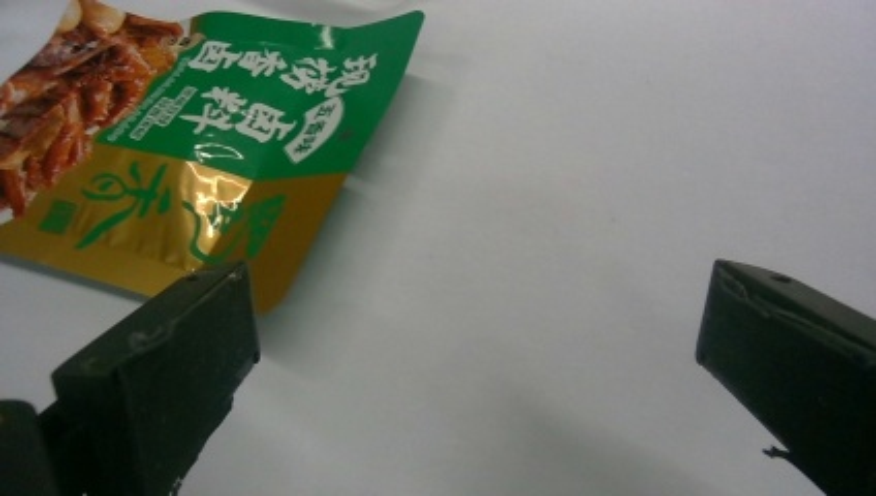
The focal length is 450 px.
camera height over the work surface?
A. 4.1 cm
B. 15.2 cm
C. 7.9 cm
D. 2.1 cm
B
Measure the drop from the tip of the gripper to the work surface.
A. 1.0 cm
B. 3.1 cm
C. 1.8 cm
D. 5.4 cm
D
